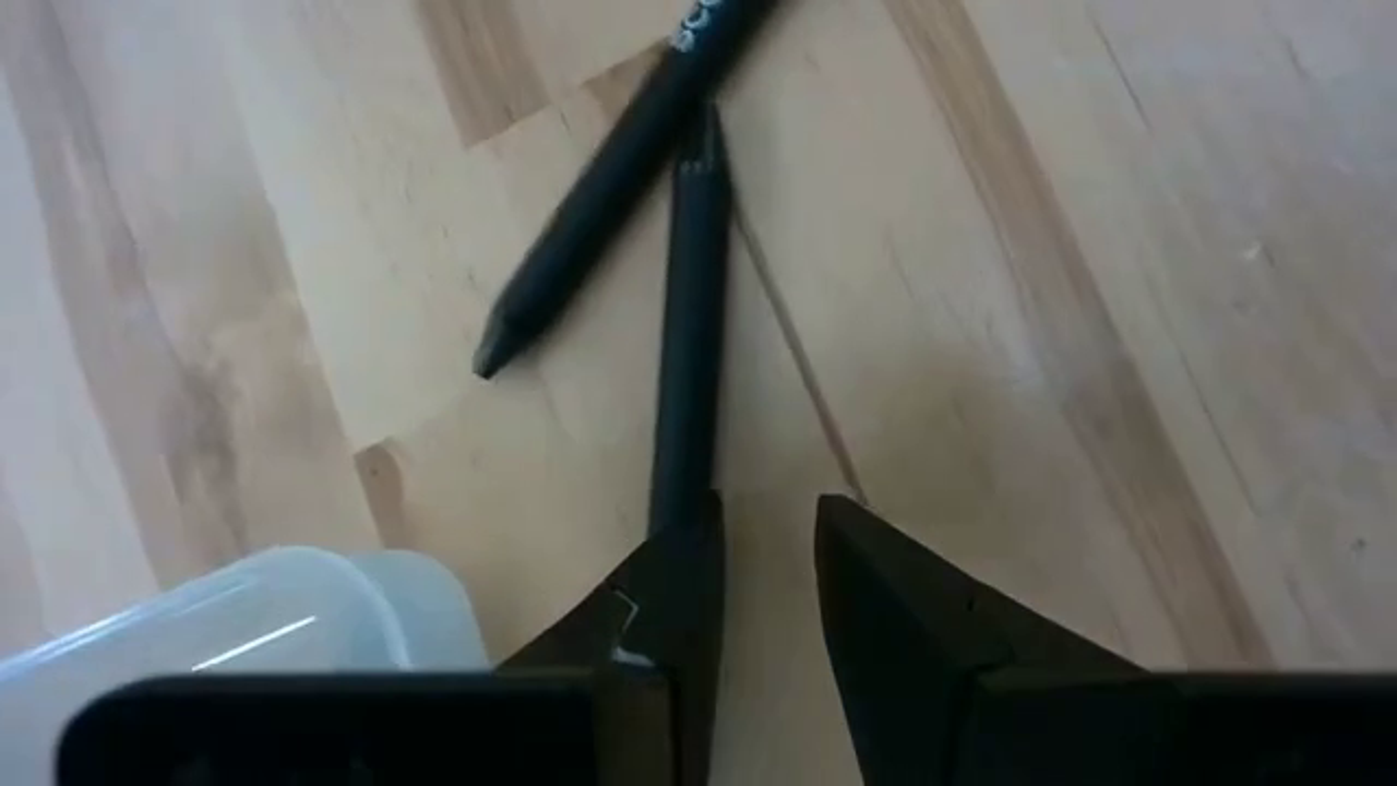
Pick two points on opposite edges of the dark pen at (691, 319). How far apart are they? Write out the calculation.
Physical size ≈ 1.0 cm
Edge pixels: (662, 318), (723, 322)
Size in pixels = √((723 - 662)² + (322 - 318)²) = 61 px
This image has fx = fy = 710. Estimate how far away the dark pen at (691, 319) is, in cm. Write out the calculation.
Depth = focal length · physical size / size in pixels = 710 · 1.0 / 61 = 11.6 cm
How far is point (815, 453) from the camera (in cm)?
11.4
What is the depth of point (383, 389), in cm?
13.3
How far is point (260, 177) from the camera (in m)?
0.142
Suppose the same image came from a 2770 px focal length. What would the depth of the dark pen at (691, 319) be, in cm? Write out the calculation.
Depth = focal length · physical size / size in pixels = 2770 · 1.0 / 61 = 45.4 cm
